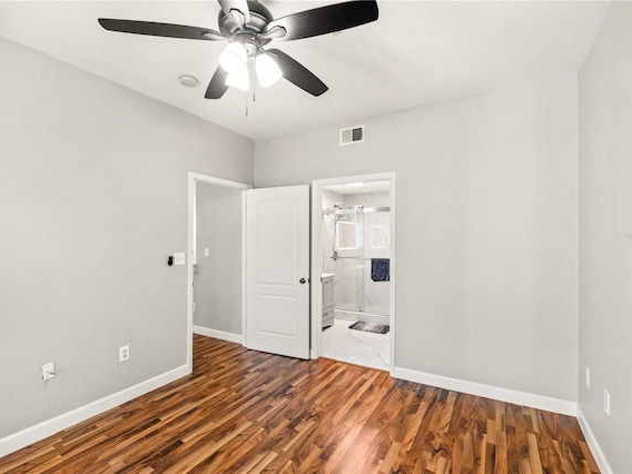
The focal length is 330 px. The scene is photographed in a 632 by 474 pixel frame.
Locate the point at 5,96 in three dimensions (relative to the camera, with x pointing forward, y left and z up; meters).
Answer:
(2.12, 2.04, 0.93)

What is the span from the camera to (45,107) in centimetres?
232

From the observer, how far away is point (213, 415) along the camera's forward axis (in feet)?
8.54

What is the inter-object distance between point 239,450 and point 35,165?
241 centimetres

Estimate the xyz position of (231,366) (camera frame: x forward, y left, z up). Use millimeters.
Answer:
(3599, 927, -1426)

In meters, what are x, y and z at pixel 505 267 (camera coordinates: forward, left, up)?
(2.90, -1.65, -0.27)

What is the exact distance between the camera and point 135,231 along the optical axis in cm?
290

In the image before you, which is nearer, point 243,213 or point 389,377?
point 389,377

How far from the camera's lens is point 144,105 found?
9.79 ft

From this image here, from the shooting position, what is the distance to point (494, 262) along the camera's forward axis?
295cm

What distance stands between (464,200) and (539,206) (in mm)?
573

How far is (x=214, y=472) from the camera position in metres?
1.96

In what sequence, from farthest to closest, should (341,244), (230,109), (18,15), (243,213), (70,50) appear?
1. (341,244)
2. (243,213)
3. (230,109)
4. (70,50)
5. (18,15)

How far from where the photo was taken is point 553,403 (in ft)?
8.89

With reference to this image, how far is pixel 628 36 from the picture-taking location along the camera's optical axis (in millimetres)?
1670

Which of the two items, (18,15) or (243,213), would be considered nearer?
(18,15)

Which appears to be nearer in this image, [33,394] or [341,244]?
[33,394]

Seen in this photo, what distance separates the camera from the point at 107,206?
269 centimetres

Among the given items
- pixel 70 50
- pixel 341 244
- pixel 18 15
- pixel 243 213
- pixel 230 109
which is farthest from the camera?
pixel 341 244

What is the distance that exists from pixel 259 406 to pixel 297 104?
2787 mm

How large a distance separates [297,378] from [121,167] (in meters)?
2.58

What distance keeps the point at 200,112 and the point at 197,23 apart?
4.89ft

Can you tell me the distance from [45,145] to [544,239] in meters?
3.91
